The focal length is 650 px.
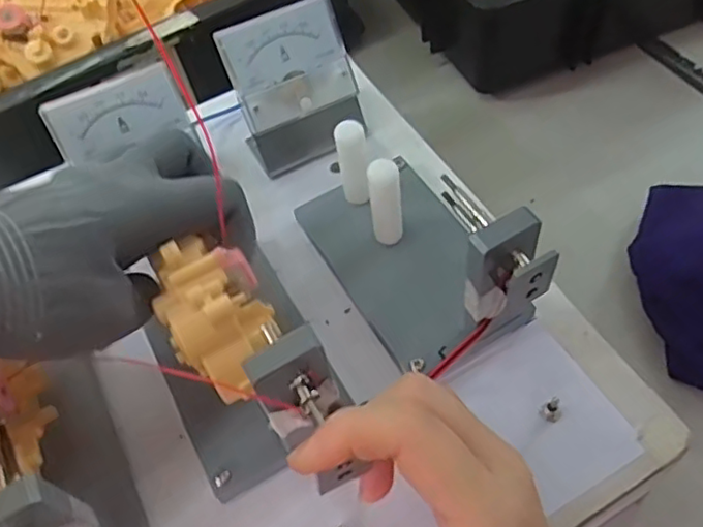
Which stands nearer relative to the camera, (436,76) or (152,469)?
(152,469)

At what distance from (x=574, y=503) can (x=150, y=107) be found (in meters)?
0.272

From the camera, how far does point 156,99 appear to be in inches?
13.15

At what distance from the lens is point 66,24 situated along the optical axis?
43.2 centimetres

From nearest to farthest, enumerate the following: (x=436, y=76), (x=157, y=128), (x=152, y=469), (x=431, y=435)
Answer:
(x=431, y=435) → (x=152, y=469) → (x=157, y=128) → (x=436, y=76)

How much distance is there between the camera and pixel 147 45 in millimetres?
427

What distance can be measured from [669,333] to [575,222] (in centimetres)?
9.6

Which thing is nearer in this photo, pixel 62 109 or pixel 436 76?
pixel 62 109

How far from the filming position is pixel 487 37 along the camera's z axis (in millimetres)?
444

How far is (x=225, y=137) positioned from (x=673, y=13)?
1.177 ft

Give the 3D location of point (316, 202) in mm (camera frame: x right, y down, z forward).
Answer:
(-19, -34, 354)

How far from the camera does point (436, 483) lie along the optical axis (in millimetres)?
189

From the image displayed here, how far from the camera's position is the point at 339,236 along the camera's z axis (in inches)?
13.59

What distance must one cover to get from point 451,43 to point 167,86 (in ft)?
0.801

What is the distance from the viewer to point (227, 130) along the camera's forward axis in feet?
1.311

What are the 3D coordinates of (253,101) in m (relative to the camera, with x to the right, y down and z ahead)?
(-0.052, -0.087, 0.349)

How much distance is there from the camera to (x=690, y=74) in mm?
488

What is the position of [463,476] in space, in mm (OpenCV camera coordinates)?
(33, 63, 193)

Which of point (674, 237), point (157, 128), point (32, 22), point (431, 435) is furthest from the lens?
point (32, 22)

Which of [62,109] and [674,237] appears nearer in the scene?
[62,109]

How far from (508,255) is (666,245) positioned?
17.5cm

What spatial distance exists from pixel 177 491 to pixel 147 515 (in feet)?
0.049

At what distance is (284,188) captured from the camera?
37.4cm
